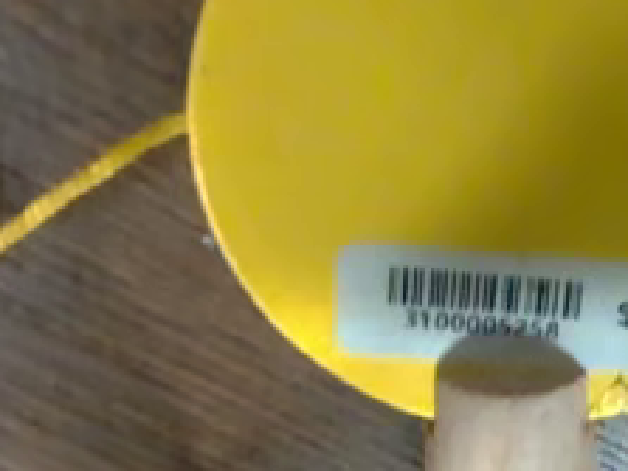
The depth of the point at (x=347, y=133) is 0.07 meters.
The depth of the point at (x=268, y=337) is 0.09 meters.
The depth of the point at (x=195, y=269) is 0.09 meters.
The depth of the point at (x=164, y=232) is 0.09 meters.
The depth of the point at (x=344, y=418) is 0.09 meters.
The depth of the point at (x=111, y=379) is 0.10 meters.
